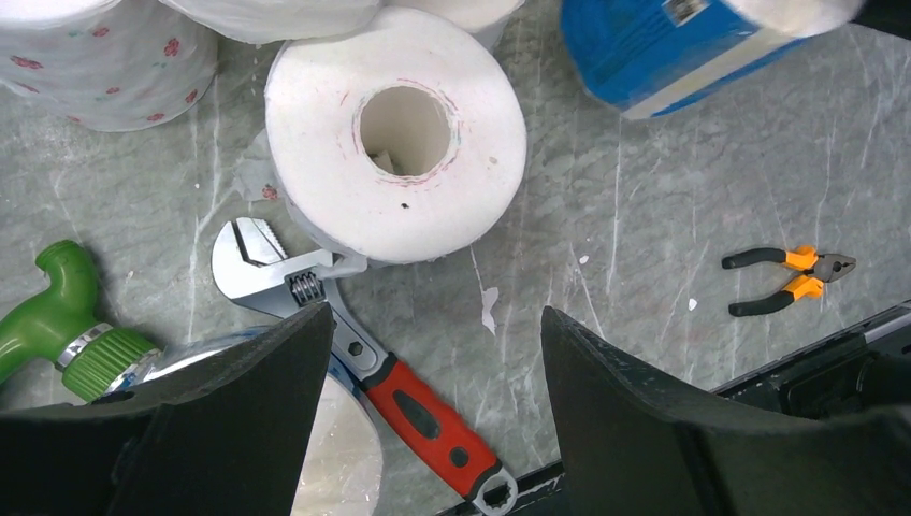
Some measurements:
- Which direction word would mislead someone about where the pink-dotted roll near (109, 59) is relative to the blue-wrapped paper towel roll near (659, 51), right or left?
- Right.
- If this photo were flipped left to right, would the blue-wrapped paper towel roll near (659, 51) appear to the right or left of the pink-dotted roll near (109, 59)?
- Left.
